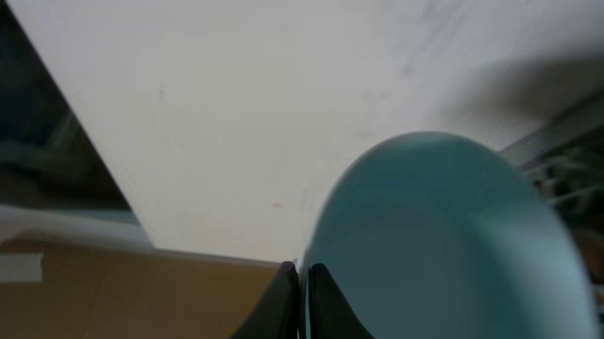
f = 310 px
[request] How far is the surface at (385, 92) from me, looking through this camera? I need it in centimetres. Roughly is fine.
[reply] Around 19 cm.
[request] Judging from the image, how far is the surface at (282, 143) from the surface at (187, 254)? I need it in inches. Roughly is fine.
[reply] Around 19 in.
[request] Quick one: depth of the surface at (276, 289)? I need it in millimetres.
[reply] Around 73 mm.
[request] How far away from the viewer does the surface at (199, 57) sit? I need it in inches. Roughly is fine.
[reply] Around 7 in.
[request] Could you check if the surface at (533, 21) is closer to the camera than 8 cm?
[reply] No.
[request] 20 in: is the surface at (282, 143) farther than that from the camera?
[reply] No.
